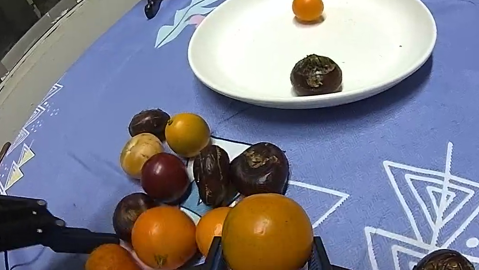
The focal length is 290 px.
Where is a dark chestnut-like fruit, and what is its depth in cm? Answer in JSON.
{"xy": [317, 74], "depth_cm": 21.1}
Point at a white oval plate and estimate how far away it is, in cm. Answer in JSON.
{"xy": [376, 29], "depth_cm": 26.5}
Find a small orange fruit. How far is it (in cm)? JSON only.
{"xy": [163, 234], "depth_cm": 16.7}
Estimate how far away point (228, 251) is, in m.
0.105
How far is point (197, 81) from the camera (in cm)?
29.8
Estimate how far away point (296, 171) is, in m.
0.209
